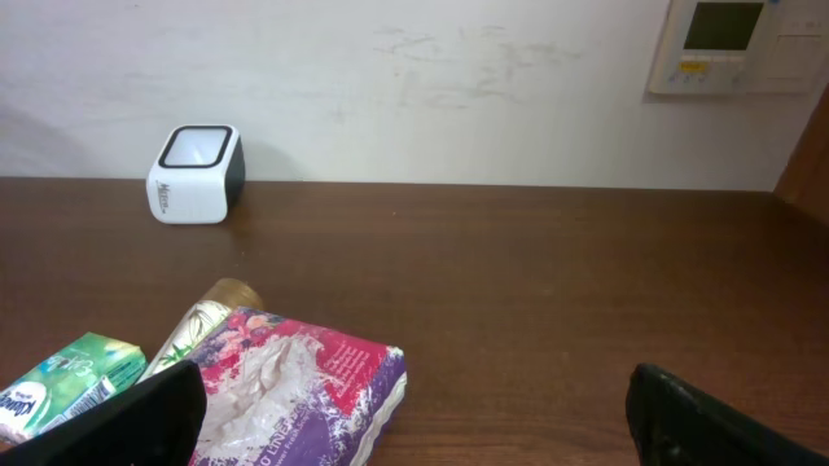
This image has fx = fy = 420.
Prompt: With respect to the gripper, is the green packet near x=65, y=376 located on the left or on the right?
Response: left

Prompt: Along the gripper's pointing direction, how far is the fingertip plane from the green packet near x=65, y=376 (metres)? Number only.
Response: 0.129

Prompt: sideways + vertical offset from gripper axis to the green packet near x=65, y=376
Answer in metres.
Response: 0.220 left / 0.122 down

